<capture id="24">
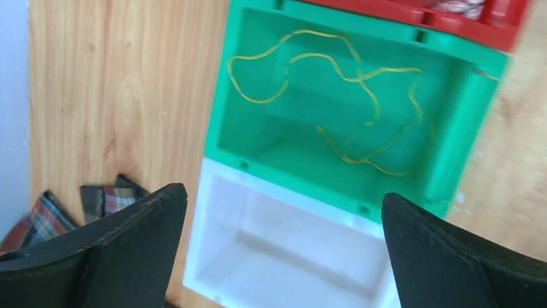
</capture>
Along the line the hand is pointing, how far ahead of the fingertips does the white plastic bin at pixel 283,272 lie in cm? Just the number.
4.8
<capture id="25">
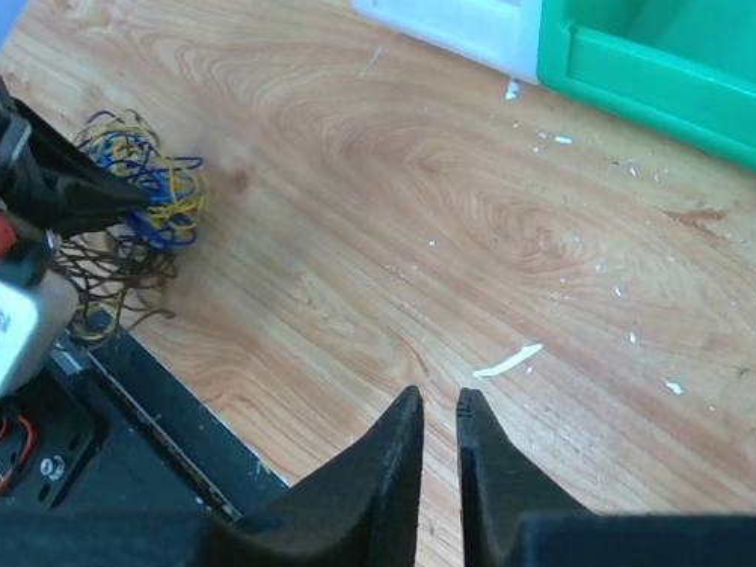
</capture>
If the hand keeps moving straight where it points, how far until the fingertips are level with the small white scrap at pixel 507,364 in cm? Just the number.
8.9
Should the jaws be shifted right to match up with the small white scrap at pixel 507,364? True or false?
true
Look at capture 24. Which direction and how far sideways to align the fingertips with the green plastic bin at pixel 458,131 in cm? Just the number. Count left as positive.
-11.3
